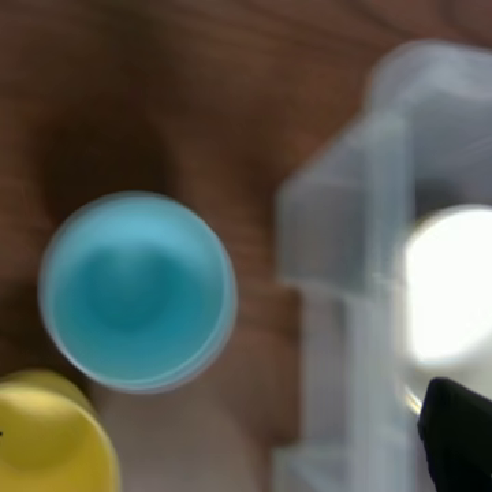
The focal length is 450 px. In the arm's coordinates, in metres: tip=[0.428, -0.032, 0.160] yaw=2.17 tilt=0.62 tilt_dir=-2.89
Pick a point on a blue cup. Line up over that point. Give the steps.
Blue cup: at (137, 284)
Going straight down, the gripper lands at: (132, 344)
Offset right in the picture: about 0.005 m
Offset up in the picture: about 0.032 m
Picture right, in the arm's axes = (cos(yaw), sin(yaw)) = (cos(2.17), sin(2.17)) = (-0.564, 0.826)
Picture up, in the arm's axes = (-sin(yaw), cos(yaw)) = (-0.826, -0.564)
Move = offset right * picture right + offset up * picture up = 0.005 * (-0.564, 0.826) + 0.032 * (-0.826, -0.564) = (-0.029, -0.014) m
New position = tip + move = (0.428, -0.032) + (-0.029, -0.014) = (0.399, -0.046) m
Length of the move = sqrt((-0.029)^2 + (-0.014)^2) = 0.032 m
Lined up before the move (within 0.02 m)? 0.032 >= 0.02, so no
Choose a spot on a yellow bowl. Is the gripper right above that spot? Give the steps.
Yellow bowl: at (55, 453)
Going straight down, the gripper lands at: (132, 344)
Offset right in the picture: about -0.037 m
Offset up in the picture: about -0.062 m
Picture right, in the arm's axes = (cos(yaw), sin(yaw)) = (cos(2.17), sin(2.17)) = (-0.564, 0.826)
Picture up, in the arm's axes = (-sin(yaw), cos(yaw)) = (-0.826, -0.564)
Move = offset right * picture right + offset up * picture up = -0.037 * (-0.564, 0.826) + (-0.062) * (-0.826, -0.564) = (0.072, 0.004) m
New position = tip + move = (0.428, -0.032) + (0.072, 0.004) = (0.500, -0.028) m
Length of the move = sqrt(0.072^2 + 0.004^2) = 0.072 m
Lined up (within 0.02 m)? 0.072 >= 0.02, so no
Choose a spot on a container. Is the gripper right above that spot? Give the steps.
Container: at (489, 129)
Going straight down, the gripper lands at: (132, 344)
Offset right in the picture: about 0.154 m
Offset up in the picture: about 0.103 m
Picture right, in the arm's axes = (cos(yaw), sin(yaw)) = (cos(2.17), sin(2.17)) = (-0.564, 0.826)
Picture up, in the arm's axes = (-sin(yaw), cos(yaw)) = (-0.826, -0.564)
Move = offset right * picture right + offset up * picture up = 0.154 * (-0.564, 0.826) + 0.103 * (-0.826, -0.564) = (-0.172, 0.069) m
New position = tip + move = (0.428, -0.032) + (-0.172, 0.069) = (0.256, 0.037) m
Length of the move = sqrt((-0.172)^2 + 0.069^2) = 0.185 m
Lined up (within 0.02 m)? 0.185 >= 0.02, so no
